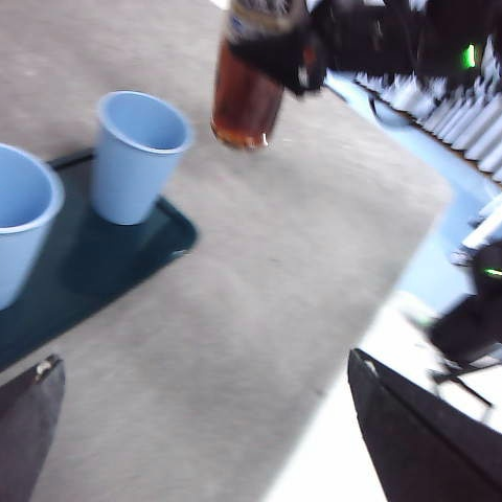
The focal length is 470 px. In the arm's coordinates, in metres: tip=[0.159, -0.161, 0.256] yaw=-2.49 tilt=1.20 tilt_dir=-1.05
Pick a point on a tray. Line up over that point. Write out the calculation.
Tray: at (93, 260)
Going straight down, the gripper lands: below the image
Error right in the image ≈ -0.037 m
Error up in the image ≈ 0.242 m
Image right, in the arm's axes = (cos(yaw), sin(yaw)) = (cos(-2.49), sin(-2.49)) = (-0.795, -0.606)
Image up, in the arm's axes = (-sin(yaw), cos(yaw)) = (0.606, -0.795)
Move = error right × image right + error up × image up = -0.037 × (-0.795, -0.606) + 0.242 × (0.606, -0.795) = (0.176, -0.170) m
Goal = tip + move = (0.159, -0.161) + (0.176, -0.170) = (0.335, -0.331) m
Length of the move = √(0.176² + (-0.170)²) = 0.245 m
Lined up to begin with (within 0.02 m)? 0.245 ≥ 0.02, so no
